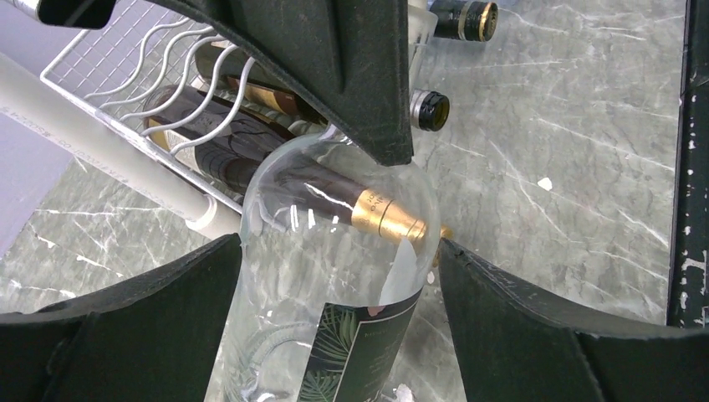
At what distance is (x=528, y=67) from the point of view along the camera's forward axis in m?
0.308

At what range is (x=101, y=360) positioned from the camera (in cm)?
6.8

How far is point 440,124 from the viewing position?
0.269m

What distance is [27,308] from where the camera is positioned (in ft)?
1.370

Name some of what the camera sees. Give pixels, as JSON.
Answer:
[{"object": "wine rack", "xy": [160, 50]}]

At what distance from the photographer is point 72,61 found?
0.322 meters

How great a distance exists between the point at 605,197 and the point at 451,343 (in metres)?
0.142

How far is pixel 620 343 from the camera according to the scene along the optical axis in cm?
4.8

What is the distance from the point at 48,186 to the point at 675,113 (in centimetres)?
72.4

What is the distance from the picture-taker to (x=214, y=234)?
319 millimetres

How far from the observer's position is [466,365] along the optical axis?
4.38 inches

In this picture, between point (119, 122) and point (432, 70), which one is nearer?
point (119, 122)

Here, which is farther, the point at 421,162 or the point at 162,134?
the point at 162,134

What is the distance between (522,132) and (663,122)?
0.089m

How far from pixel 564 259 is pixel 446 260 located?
142mm

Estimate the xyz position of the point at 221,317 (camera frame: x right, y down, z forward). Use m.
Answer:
(-0.047, 0.041, 0.128)

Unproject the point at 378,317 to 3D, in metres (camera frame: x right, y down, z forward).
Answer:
(0.009, 0.041, 0.129)

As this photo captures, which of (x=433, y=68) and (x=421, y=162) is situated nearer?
(x=421, y=162)
